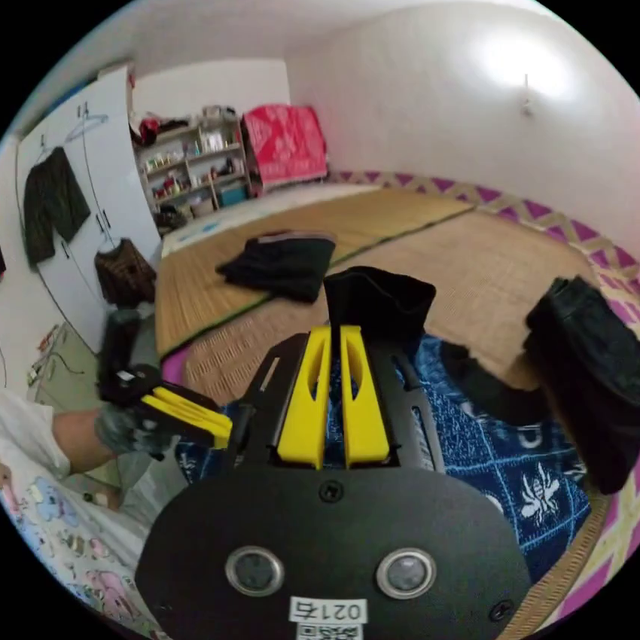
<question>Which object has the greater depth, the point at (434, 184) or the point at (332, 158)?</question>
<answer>the point at (332, 158)</answer>
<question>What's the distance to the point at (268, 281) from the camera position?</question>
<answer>53.9 cm</answer>
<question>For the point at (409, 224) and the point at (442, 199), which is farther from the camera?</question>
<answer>the point at (442, 199)</answer>
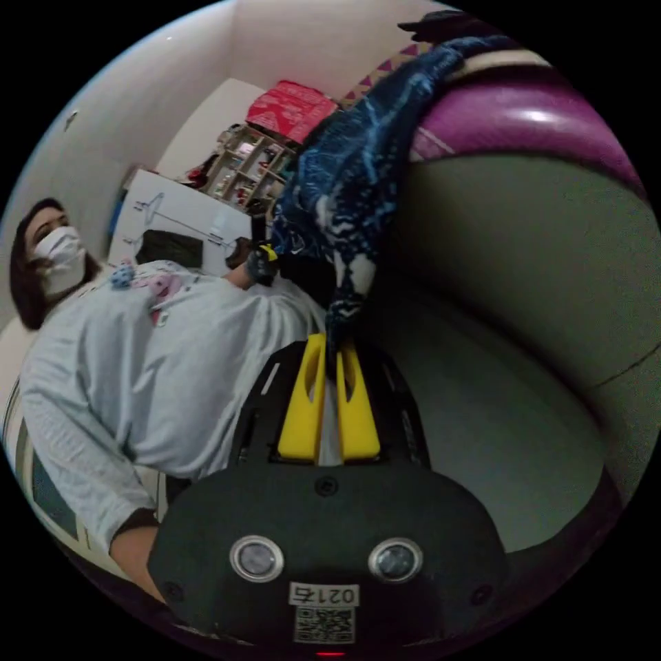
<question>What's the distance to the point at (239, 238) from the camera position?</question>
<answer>203.7 cm</answer>
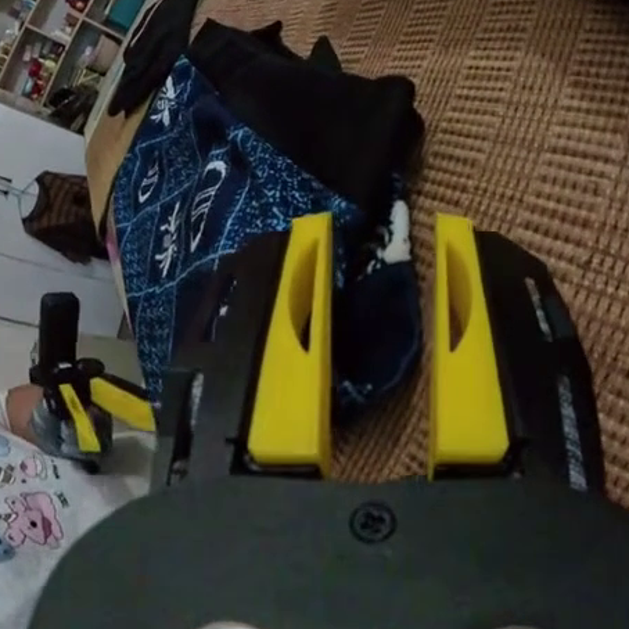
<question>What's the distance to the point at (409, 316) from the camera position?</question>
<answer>17.5 cm</answer>
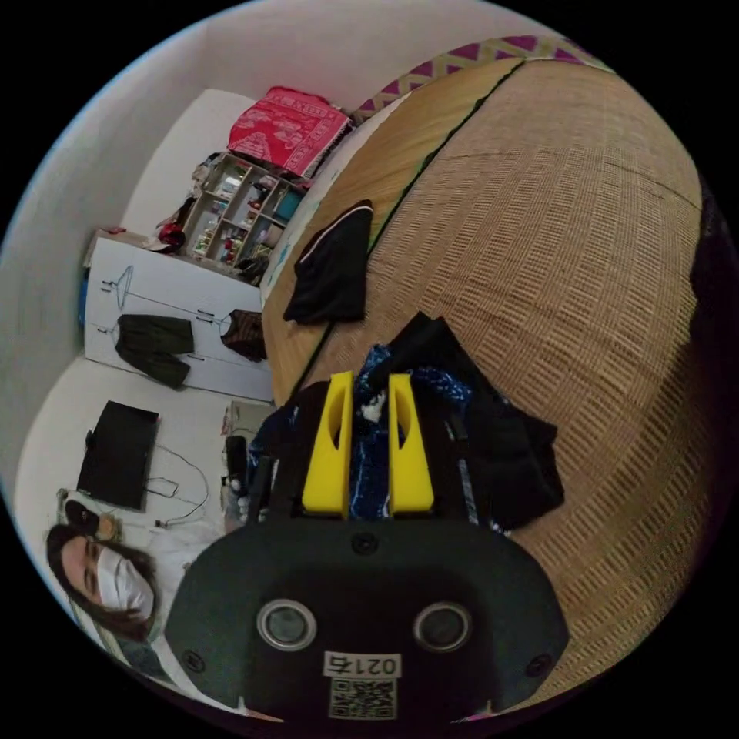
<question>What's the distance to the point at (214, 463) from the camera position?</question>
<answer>154.3 cm</answer>
